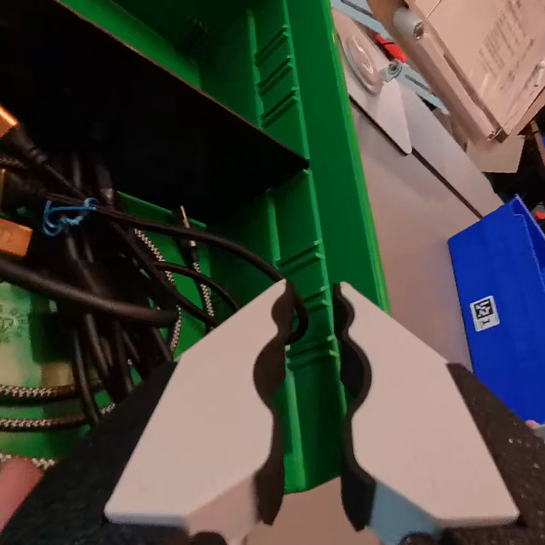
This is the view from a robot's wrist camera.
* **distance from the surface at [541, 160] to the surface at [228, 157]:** 379.7 centimeters
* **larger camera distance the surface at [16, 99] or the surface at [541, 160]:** the surface at [541, 160]
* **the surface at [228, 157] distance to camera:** 19.9 centimeters
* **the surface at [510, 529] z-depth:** 5.4 centimeters
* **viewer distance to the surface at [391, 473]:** 6.4 centimeters
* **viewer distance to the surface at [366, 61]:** 54.8 centimeters
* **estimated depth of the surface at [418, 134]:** 65.1 centimeters
